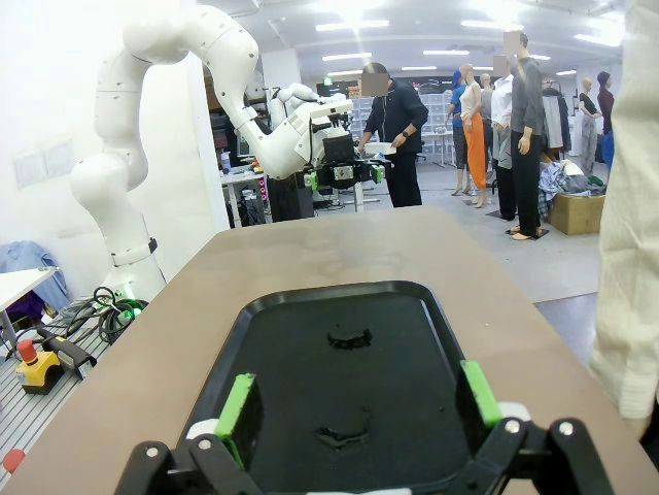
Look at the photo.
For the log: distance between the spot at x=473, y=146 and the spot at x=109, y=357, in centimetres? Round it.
About 404 cm
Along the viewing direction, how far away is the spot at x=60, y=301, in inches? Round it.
About 77 in
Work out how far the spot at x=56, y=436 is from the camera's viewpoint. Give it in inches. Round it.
About 12 in
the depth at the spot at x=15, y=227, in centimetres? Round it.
About 192 cm
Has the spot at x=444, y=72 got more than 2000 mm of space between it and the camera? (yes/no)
Yes
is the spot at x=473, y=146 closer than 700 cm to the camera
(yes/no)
Yes
